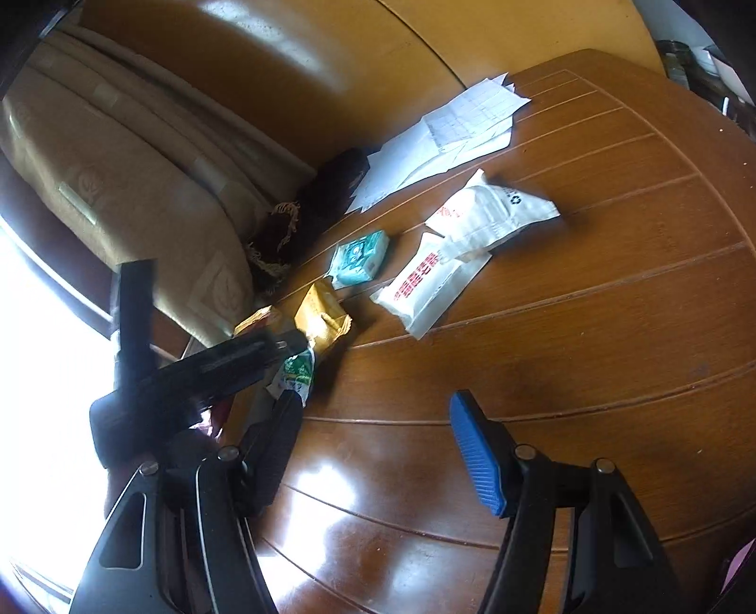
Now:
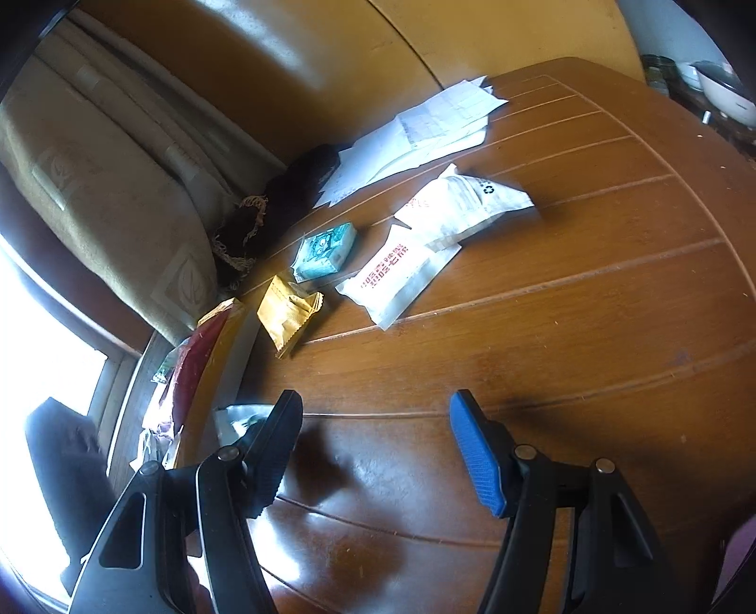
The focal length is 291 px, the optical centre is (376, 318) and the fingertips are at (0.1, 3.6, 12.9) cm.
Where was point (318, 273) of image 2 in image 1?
[353, 281]
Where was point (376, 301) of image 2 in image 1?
[409, 310]
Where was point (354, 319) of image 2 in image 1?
[388, 328]
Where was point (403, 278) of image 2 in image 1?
[435, 288]
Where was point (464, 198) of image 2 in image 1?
[491, 209]
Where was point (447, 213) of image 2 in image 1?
[476, 224]
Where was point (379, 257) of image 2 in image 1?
[412, 266]
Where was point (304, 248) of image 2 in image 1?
[339, 256]
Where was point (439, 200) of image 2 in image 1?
[468, 211]
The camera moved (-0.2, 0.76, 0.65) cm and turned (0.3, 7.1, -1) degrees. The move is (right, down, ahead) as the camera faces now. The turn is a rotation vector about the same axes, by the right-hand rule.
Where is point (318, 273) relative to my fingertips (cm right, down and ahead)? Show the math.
Match in image 1: (353, 281)
Lens distortion: small
Without the rotation = (353, 281) rotated by (-0.3, -7.1, 1) degrees = (317, 281)
Parallax in y = 281 − 273 = 8 px, too small to triangulate
Estimated depth ≈ 27.5 cm
Right of the camera ≈ -5.6 cm
Down from the camera ≈ -4.4 cm
Offset = (right, down, depth) − fingertips = (-5.6, -4.4, 27.5) − (0.1, 3.6, 12.9) = (-5.7, -8.0, 14.6) cm
Would closing now pinch that exact spot? no
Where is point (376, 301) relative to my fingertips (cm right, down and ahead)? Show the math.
Match in image 1: (409, 310)
Lens distortion: small
Without the rotation = (409, 310) rotated by (-0.3, -7.1, 1) degrees = (373, 312)
Parallax in y = 312 − 301 = 11 px
Pixels from centre = 312 − 318 = -6 px
Depth = (focal length × move down − pixels from centre × move ahead) ÷ parallax = (291 × 0.76 − (-6) × 0.65) ÷ 11 = (221.16 − (-3.9)) ÷ 11 = 225.06 ÷ 11 = 20.5 cm
Right of the camera = (x − centre x) × depth ÷ focal length = (376 − 376) × 20.5 ÷ 291 = 0.0 cm
Down from the camera = (y − centre y) × depth ÷ focal length = (301 − 318) × 20.5 ÷ 291 = -1.2 cm
Offset = (right, down, depth) − fingertips = (0.0, -1.2, 20.5) − (0.1, 3.6, 12.9) = (-0.1, -4.8, 7.6) cm
Would closing now pinch that exact spot? no
